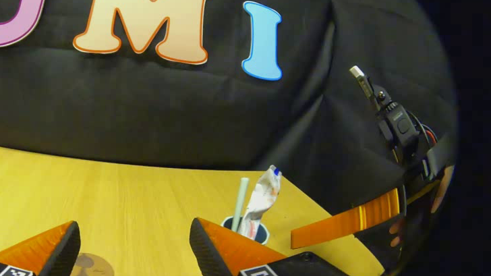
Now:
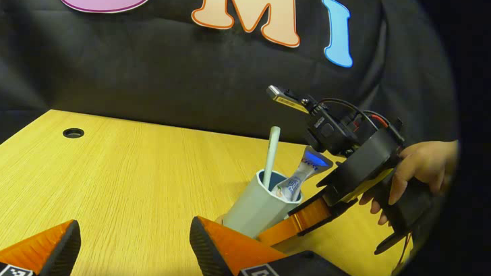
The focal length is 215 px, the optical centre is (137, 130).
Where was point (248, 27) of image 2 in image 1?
[138, 47]
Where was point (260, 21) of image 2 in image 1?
[154, 39]
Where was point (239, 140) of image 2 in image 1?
[139, 170]
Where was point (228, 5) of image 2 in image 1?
[115, 26]
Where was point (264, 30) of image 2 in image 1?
[159, 48]
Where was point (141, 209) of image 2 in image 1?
out of view
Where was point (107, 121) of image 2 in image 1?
[7, 153]
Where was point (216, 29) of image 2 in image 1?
[101, 54]
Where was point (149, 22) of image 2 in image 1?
[35, 53]
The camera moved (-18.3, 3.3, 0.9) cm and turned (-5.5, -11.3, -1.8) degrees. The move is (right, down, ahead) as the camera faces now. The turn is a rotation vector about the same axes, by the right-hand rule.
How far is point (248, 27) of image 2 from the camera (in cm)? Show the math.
Same point in image 1: (138, 47)
Lens distortion: too large to triangulate
Estimated depth ≈ 45.8 cm
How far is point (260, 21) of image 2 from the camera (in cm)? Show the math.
Same point in image 1: (154, 39)
Lens distortion: too large to triangulate
Estimated depth ≈ 44.6 cm
